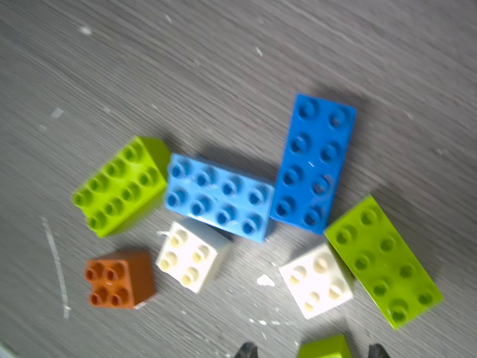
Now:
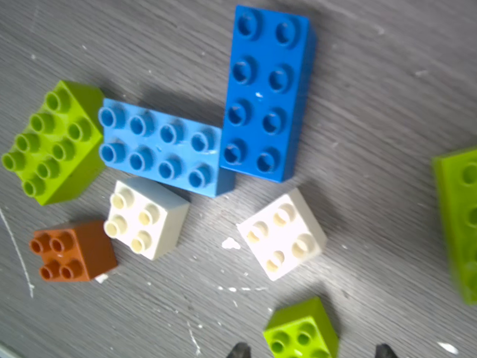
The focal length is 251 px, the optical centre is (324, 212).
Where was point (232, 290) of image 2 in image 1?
[263, 323]
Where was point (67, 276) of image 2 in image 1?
[115, 303]
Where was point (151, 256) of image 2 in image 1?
[196, 290]
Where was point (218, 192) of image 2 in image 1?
[264, 238]
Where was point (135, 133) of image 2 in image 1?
[199, 185]
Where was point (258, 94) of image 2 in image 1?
[310, 163]
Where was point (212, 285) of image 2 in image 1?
[243, 317]
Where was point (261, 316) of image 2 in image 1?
[288, 349]
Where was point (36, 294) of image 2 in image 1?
[71, 315]
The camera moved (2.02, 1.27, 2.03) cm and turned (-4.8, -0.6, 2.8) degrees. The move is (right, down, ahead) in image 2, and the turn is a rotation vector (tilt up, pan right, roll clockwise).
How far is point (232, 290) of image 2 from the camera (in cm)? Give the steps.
In image 1: (263, 323)
Lens distortion: small, but non-square pixels can throw off triangulation
Depth by eye ≈ 15.5 cm
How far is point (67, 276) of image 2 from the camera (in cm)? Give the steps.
In image 1: (115, 303)
Lens distortion: small, but non-square pixels can throw off triangulation
Depth by eye ≈ 14.9 cm
